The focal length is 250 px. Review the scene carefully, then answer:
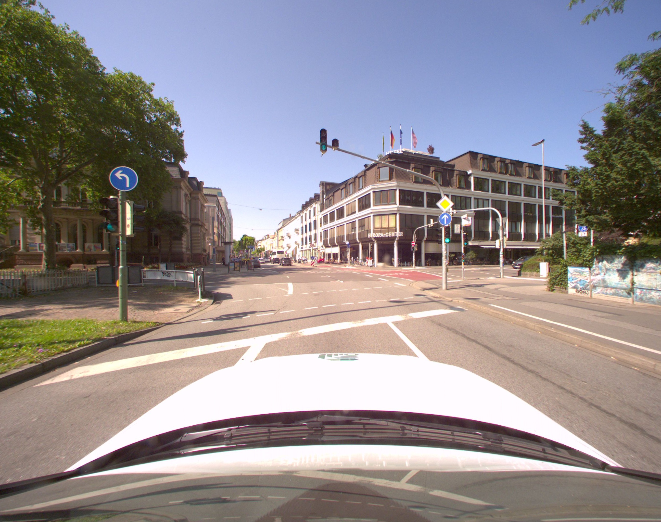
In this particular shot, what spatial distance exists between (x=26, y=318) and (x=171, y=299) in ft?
12.6

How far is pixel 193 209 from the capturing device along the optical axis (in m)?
39.4

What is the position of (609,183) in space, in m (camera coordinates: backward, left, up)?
(-6.40, -7.11, 1.95)

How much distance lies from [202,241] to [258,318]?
41248mm

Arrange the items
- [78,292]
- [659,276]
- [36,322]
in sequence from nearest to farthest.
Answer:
[36,322]
[659,276]
[78,292]

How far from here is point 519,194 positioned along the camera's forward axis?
1682 inches

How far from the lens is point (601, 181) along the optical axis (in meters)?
6.55

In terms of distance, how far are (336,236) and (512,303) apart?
41.1m

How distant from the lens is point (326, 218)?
53.2 metres

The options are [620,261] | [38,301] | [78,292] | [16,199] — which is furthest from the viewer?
[16,199]

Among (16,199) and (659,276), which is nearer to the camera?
(659,276)

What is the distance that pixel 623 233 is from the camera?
27.4ft

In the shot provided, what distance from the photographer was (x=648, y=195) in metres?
6.26

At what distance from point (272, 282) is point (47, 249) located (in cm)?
2787

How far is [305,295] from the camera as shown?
1041 centimetres

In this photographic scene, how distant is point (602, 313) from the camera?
20.2 feet

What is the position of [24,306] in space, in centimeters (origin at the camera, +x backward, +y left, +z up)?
(-752, 944, -141)

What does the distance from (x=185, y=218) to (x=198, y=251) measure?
19.3 ft

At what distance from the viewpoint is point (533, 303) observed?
771 centimetres

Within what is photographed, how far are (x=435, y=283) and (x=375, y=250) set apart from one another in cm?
2084

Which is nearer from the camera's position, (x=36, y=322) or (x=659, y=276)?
(x=36, y=322)

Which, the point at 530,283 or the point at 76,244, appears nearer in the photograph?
the point at 530,283

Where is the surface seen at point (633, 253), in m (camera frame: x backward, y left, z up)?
(-7.40, -8.91, 0.19)
